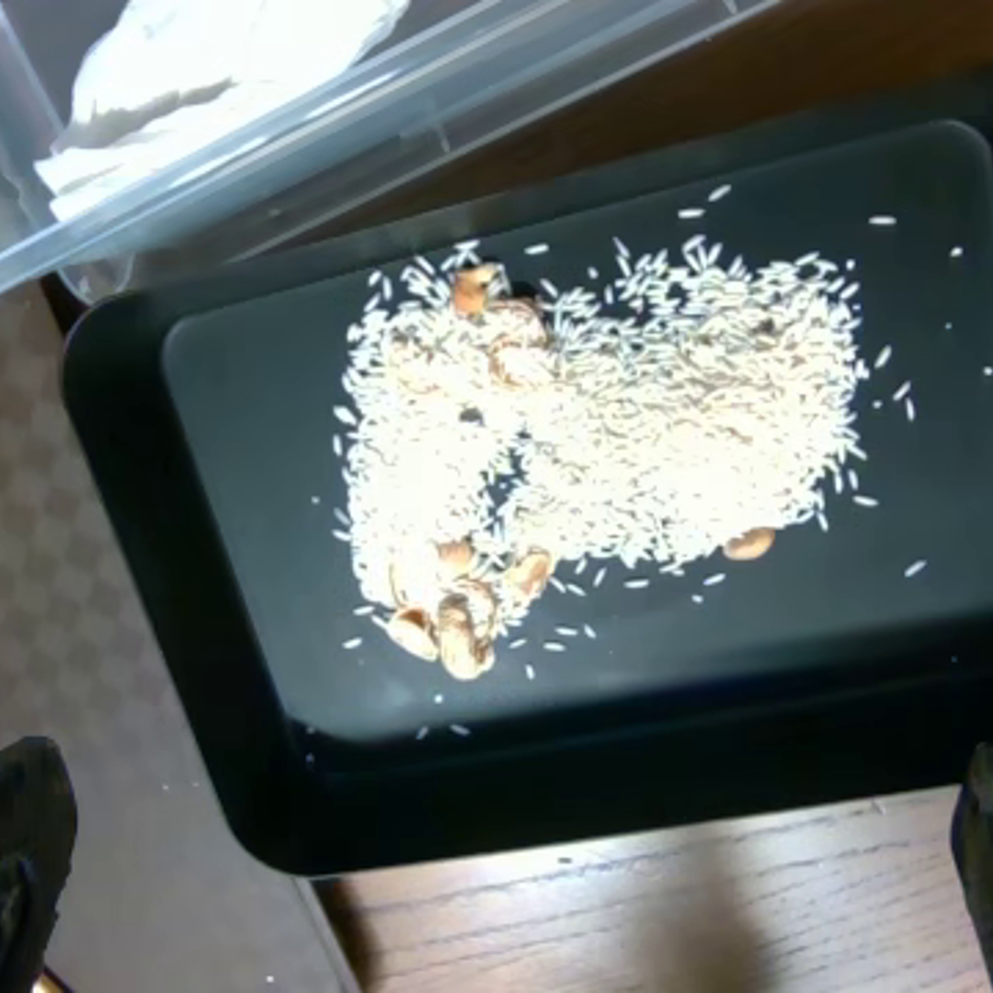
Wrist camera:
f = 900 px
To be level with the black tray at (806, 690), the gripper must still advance 6.6 in.
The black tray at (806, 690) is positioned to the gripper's right.
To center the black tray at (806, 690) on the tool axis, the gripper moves 3.9 in to the right and 4.3 in down.
